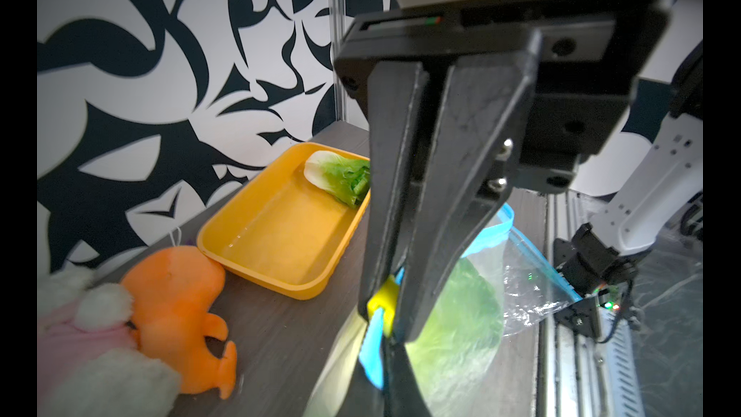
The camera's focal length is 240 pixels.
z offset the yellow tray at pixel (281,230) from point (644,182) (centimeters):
21.4
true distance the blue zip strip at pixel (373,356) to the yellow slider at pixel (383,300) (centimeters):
1.5
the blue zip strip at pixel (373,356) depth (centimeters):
7.5
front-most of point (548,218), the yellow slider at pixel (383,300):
yellow slider at pixel (383,300)
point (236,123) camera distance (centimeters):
56.7
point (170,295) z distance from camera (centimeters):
33.6
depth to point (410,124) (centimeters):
7.7
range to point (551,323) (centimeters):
42.0
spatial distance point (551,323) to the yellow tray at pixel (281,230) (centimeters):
53.8
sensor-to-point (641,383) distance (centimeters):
36.7
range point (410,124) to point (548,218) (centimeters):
67.0
